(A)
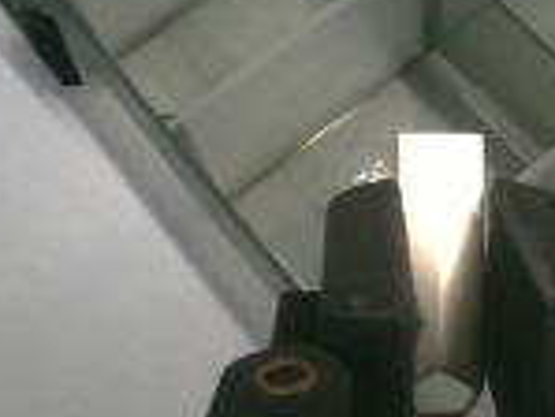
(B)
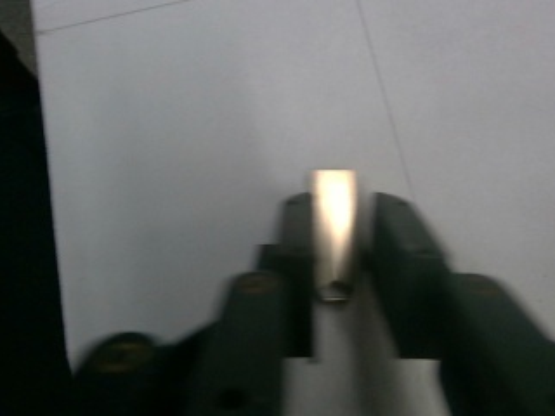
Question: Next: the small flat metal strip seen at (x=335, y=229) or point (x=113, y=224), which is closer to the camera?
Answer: Looks like the small flat metal strip seen at (x=335, y=229).

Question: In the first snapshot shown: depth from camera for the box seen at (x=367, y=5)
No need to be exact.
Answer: Depth: 6 inches.

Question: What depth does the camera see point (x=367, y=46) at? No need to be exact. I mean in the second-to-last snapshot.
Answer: That's 7 inches.

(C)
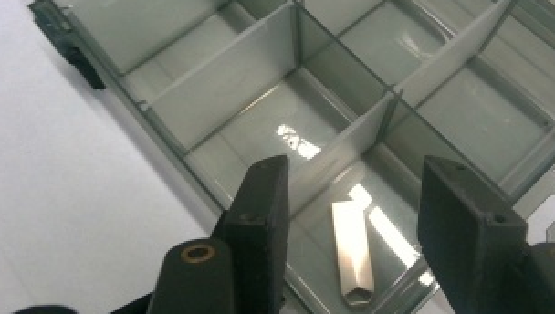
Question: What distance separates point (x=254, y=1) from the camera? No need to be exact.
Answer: I'd say 7 inches.

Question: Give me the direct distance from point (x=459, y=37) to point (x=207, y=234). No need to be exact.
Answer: About 5 inches.

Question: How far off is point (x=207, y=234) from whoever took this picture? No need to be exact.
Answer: Looks like 6 inches.

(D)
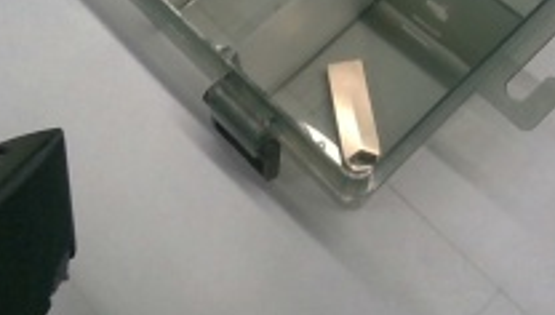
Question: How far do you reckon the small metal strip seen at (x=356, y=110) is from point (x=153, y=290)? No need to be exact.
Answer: It comes to 3 inches.

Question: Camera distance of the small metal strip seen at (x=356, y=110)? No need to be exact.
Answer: The small metal strip seen at (x=356, y=110) sits about 7 inches away.

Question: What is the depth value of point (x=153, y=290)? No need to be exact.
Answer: The depth is 7 inches.

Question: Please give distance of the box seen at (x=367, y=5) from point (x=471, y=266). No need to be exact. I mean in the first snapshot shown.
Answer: Straight line: 3 inches.

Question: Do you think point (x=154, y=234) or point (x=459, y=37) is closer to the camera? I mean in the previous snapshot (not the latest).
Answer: Point (x=459, y=37) is the nearer one.

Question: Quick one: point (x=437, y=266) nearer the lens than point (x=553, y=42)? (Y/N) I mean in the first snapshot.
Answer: Y.

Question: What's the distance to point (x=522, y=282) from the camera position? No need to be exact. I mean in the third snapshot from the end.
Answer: I'd estimate 4 inches.

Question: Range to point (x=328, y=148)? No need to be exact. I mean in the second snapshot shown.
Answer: 5 inches, roughly.

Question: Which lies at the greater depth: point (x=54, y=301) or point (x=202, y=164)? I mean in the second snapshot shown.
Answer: Point (x=54, y=301) is deeper.

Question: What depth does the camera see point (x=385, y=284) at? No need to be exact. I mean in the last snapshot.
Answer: 7 inches from the camera.

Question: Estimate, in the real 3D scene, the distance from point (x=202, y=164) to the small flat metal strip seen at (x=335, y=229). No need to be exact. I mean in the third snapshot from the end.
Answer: My estimate is 2 inches.

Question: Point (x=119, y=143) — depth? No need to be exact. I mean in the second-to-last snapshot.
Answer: The depth is 7 inches.

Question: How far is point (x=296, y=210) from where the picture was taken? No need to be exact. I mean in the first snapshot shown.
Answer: I'd say 7 inches.

